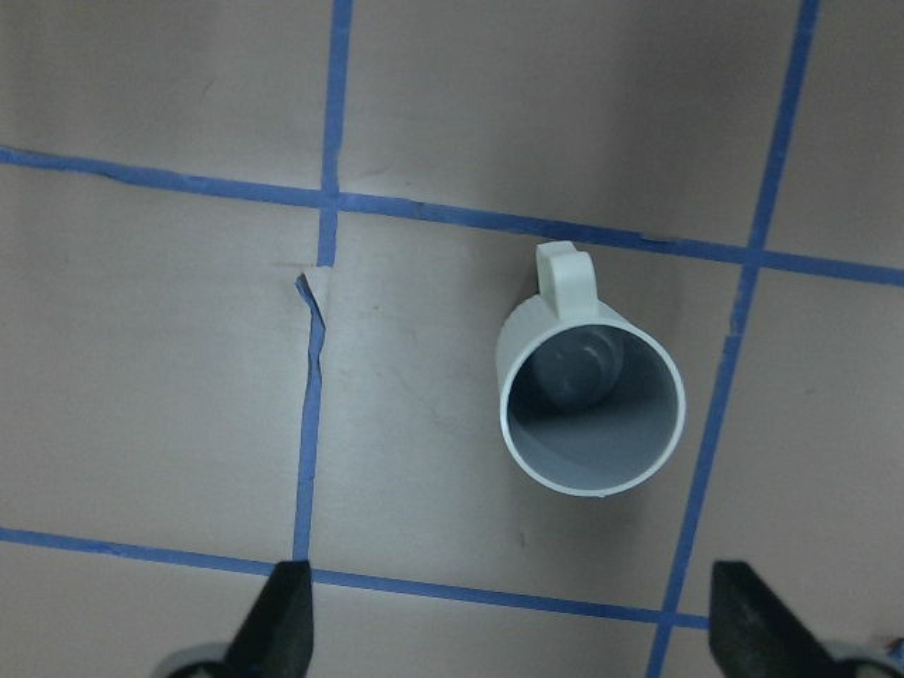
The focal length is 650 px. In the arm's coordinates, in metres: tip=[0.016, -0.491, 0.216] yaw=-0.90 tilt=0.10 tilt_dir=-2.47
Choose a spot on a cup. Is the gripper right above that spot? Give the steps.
Cup: at (591, 410)
Going straight down, the gripper lands at: (479, 358)
Gap right in the picture: about 0.064 m
Gap up in the picture: about -0.030 m
Picture right, in the arm's axes = (cos(yaw), sin(yaw)) = (cos(-0.90), sin(-0.90)) = (0.622, -0.783)
Picture up, in the arm's axes = (-sin(yaw), cos(yaw)) = (0.783, 0.622)
Move = gap right * picture right + gap up * picture up = 0.064 * (0.622, -0.783) + (-0.030) * (0.783, 0.622) = (0.016, -0.069) m
Goal = tip + move = (0.016, -0.491) + (0.016, -0.069) = (0.032, -0.560) m
Distance to move = sqrt(0.016^2 + (-0.069)^2) = 0.071 m
Lined up (within 0.02 m)? 0.071 >= 0.02, so no
